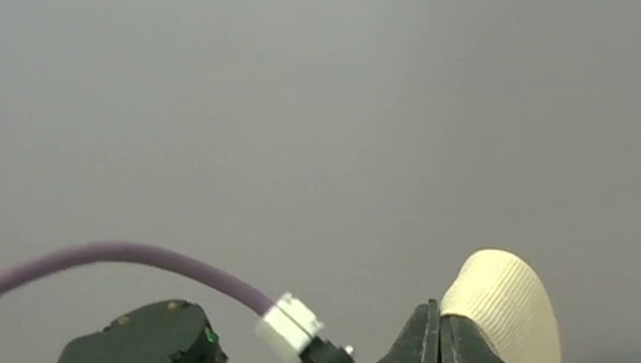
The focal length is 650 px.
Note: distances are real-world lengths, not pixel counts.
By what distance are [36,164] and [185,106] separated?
0.12 m

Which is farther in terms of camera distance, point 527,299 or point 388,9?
point 388,9

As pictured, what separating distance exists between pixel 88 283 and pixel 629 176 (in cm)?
51.5

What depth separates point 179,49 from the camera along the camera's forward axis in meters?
0.54

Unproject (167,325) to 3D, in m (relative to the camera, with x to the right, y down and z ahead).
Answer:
(-0.065, 0.062, 0.303)

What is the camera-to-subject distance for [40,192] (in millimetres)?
578

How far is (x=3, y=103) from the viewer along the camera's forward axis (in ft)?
1.80

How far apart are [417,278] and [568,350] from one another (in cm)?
20.8

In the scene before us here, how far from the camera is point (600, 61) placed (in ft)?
1.82

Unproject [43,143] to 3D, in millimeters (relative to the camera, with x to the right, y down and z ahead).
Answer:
(-214, -31, 562)

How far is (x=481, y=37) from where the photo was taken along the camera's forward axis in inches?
21.38

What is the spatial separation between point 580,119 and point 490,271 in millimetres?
484

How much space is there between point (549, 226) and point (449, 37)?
222 mm

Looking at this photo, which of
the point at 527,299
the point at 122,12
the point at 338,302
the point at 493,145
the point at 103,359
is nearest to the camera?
the point at 527,299

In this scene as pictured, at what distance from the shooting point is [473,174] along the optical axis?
59.5cm

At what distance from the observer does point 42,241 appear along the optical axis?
597 millimetres

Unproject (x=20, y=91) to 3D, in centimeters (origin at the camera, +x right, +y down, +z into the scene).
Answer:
(-22.5, -7.0, 54.4)

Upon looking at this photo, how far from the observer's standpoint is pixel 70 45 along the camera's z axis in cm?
53.2

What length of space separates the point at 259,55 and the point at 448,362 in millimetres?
465

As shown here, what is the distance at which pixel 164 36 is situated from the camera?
1.747 ft

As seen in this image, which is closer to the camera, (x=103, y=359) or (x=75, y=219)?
(x=103, y=359)

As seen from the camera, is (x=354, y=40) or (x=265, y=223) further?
(x=265, y=223)

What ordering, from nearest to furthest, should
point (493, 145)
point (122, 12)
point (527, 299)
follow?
point (527, 299)
point (122, 12)
point (493, 145)
